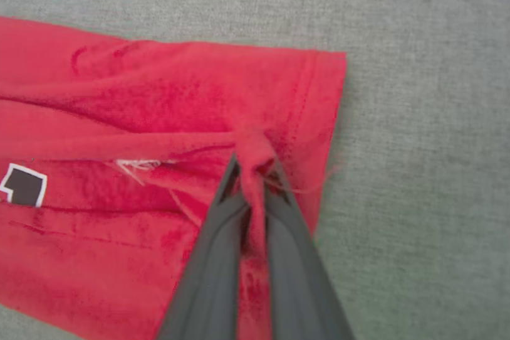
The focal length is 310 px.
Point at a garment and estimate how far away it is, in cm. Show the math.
Location: (72, 123)
Opposite edges: (67, 329), (98, 35)
Apparent span = √((98 - 67)² + (329 - 35)²) = 296 px
Actual span ≈ 15.1 cm
Depth = focal length × actual span / apparent span = 310 × 15.1 / 296 = 15.8 cm
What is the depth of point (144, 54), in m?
0.152
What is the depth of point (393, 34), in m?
0.133
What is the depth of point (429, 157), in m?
0.120
